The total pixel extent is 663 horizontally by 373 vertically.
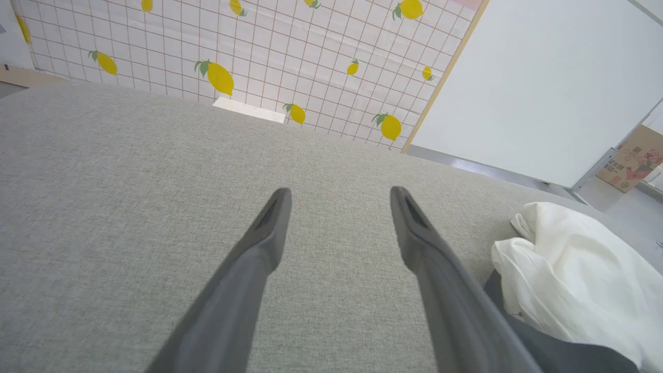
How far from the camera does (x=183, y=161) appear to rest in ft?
0.801

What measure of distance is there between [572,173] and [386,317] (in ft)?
5.680

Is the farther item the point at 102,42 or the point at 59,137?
the point at 102,42

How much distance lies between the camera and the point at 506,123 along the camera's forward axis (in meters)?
1.140

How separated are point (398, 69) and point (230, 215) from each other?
76.1 cm

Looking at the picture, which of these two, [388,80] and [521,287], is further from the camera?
[388,80]

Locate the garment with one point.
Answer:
[575, 279]

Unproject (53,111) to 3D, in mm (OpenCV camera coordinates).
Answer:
(-295, -71, 260)

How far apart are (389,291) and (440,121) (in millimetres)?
1084

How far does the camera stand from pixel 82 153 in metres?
0.222

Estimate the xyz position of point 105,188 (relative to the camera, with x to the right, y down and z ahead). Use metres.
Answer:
(-0.177, 0.009, 0.198)

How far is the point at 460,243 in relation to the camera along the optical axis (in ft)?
0.865

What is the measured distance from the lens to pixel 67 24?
68.6 centimetres

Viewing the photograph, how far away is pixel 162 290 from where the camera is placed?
0.497ft

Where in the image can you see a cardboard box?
(631, 158)

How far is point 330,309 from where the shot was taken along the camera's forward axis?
0.563ft

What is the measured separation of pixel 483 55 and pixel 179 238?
116.0 centimetres

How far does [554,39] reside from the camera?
3.039ft

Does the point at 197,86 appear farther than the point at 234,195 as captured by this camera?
Yes

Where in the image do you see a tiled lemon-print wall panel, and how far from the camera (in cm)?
(259,56), 76.7 cm
